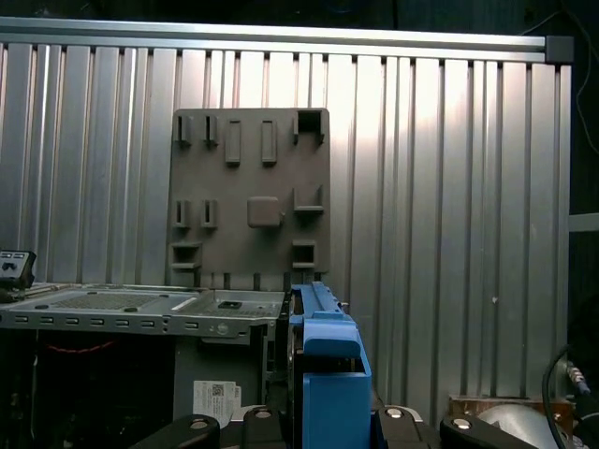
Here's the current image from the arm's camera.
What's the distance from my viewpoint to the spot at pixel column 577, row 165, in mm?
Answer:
It's 1319 mm away.
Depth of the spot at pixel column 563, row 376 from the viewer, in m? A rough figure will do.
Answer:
Its depth is about 0.49 m.
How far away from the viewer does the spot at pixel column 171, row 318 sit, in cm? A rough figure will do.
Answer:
Approximately 32 cm.
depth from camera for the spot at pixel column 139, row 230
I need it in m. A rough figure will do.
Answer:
0.49 m from the camera.
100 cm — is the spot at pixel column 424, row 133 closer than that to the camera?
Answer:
Yes
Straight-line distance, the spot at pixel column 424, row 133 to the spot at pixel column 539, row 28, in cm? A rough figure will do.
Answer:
It comes to 124 cm.
